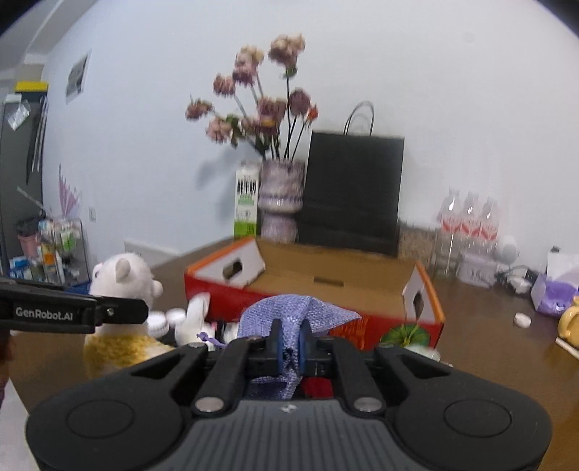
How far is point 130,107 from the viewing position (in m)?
1.00

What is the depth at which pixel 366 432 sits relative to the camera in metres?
0.05

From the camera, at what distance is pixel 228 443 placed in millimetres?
42

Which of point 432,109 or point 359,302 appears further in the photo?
point 432,109

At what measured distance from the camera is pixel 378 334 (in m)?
0.28

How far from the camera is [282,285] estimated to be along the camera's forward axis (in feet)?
1.61

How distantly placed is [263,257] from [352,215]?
0.27m

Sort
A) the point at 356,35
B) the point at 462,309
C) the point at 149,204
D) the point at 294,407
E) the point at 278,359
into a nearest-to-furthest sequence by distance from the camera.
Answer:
1. the point at 294,407
2. the point at 278,359
3. the point at 462,309
4. the point at 356,35
5. the point at 149,204

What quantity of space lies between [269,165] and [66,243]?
1.42 metres

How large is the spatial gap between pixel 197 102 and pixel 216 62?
0.33m

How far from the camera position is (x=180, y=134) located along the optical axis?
934 mm

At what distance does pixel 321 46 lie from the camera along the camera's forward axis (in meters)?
0.65

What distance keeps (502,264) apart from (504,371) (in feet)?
1.55

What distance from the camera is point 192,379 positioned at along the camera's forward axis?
73 millimetres

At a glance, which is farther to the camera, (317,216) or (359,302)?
(317,216)

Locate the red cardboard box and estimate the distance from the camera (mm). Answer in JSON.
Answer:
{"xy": [326, 290], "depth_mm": 489}

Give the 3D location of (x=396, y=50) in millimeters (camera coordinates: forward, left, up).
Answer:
(575, -318, 633)

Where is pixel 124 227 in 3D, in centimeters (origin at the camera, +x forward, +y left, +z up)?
(121.1, 86.9, 17.9)

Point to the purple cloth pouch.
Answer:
[290,315]
